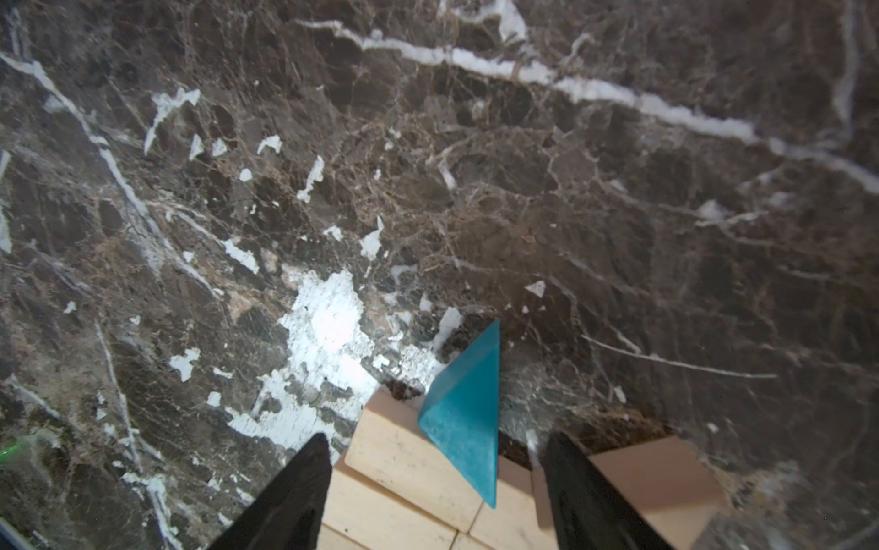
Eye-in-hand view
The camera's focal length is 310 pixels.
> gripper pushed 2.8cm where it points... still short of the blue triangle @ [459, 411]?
no
